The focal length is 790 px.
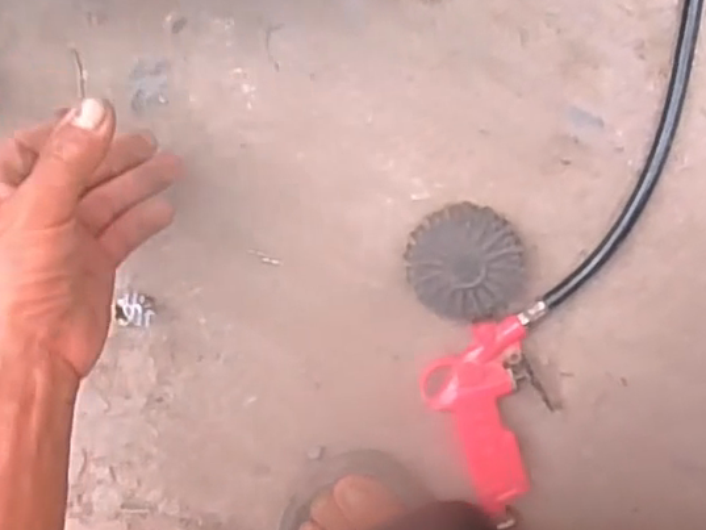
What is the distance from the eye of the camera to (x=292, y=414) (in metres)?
0.541

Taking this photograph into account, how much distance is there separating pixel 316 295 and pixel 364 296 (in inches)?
1.29

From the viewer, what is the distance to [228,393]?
543 mm

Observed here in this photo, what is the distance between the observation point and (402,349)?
20.60 inches

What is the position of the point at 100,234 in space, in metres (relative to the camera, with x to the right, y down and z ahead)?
(-0.136, -0.017, 0.430)

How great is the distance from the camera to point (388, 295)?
0.518 m

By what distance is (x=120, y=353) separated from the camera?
54.5 cm

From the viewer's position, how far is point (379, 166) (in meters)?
0.504

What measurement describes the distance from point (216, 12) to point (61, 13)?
0.329 feet

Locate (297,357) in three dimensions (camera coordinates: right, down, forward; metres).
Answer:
(-0.037, 0.062, 0.534)

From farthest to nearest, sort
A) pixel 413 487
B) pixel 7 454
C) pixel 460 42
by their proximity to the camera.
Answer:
1. pixel 413 487
2. pixel 460 42
3. pixel 7 454

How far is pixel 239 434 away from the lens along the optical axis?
0.546m

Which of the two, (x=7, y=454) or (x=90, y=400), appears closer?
(x=7, y=454)

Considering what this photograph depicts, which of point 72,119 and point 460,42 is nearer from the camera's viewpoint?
point 72,119

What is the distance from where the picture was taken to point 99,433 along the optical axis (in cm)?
55.7

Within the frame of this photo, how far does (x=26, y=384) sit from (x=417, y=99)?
10.98 inches

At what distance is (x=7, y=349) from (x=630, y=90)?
37.7cm

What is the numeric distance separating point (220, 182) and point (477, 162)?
0.550 feet

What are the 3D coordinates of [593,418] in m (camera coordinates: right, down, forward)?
(0.162, 0.104, 0.528)

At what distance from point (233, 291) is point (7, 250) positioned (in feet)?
0.656

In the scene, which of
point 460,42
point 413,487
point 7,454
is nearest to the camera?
point 7,454

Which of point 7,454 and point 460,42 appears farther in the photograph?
point 460,42

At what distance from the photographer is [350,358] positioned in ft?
1.736
